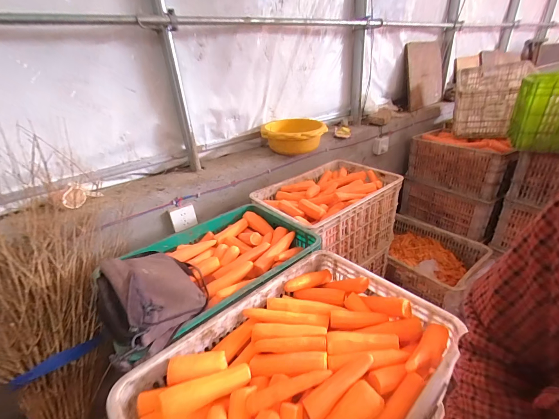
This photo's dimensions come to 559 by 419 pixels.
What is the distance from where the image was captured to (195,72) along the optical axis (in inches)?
42.50

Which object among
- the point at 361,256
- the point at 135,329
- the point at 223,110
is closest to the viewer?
the point at 135,329

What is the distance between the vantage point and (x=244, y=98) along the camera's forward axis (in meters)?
1.215

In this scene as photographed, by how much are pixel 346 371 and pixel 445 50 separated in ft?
7.197

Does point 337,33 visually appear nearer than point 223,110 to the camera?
No

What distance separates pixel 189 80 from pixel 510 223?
63.33 inches

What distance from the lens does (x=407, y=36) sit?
5.249 feet

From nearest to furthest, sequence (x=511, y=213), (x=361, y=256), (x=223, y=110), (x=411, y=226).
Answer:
(x=361, y=256) < (x=223, y=110) < (x=511, y=213) < (x=411, y=226)

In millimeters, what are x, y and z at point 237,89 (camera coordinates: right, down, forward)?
(-183, -524, 1189)

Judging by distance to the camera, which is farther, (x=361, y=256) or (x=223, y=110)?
(x=223, y=110)

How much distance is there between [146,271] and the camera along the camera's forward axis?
58.1 centimetres

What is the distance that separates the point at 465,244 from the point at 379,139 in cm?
74.4

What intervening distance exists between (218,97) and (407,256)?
1.267 metres

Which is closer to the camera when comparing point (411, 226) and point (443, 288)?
point (443, 288)

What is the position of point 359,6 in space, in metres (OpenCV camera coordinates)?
(0.373, -0.948, 1.267)

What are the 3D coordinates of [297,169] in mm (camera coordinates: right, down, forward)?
(84, -189, 1294)

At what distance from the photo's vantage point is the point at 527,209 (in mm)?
1248

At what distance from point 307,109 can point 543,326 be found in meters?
1.351

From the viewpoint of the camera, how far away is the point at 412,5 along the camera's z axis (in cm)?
150.3

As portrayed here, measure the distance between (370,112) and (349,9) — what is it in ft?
1.645

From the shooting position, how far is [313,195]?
1.015 m

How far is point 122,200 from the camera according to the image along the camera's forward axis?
3.012ft

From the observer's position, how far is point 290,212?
3.027 ft
